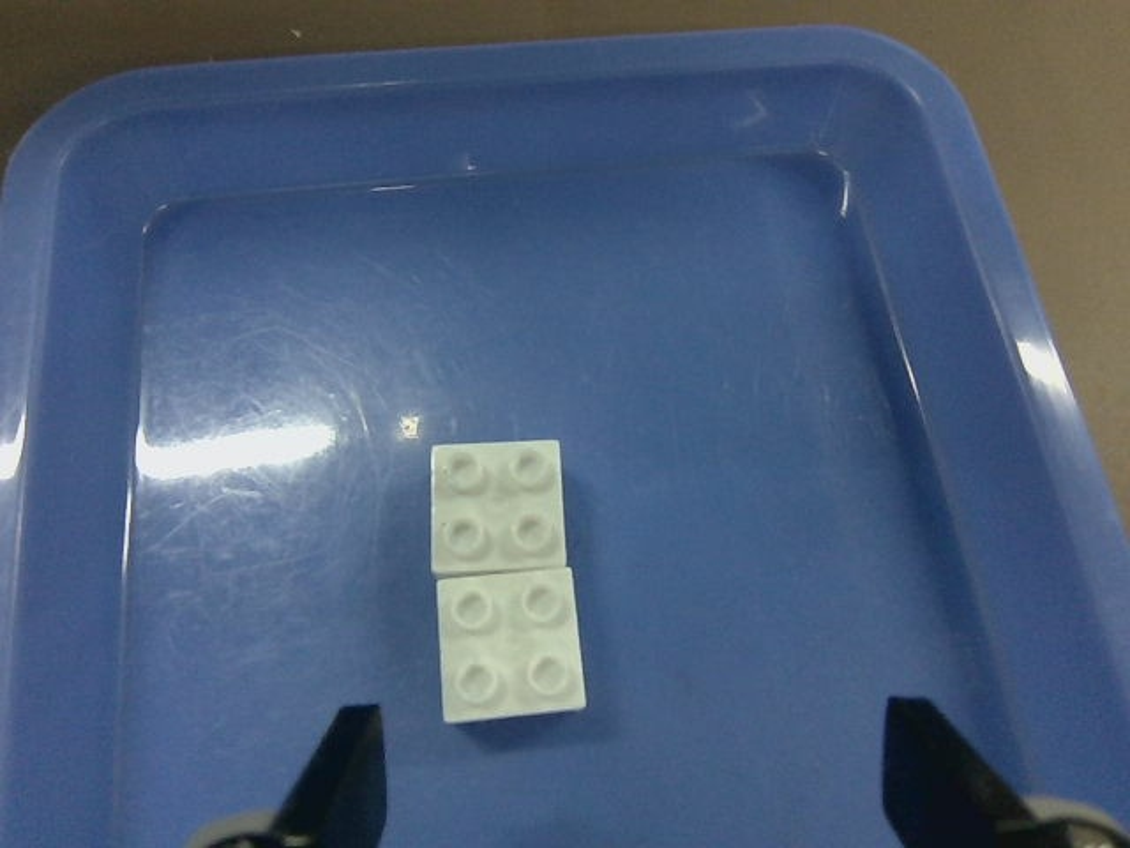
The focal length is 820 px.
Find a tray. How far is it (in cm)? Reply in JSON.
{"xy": [715, 260], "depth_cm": 24.7}
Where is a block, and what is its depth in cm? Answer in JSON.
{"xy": [507, 626], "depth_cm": 18.9}
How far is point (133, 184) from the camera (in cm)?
23.9
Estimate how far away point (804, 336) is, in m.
0.239
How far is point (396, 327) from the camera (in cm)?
23.5
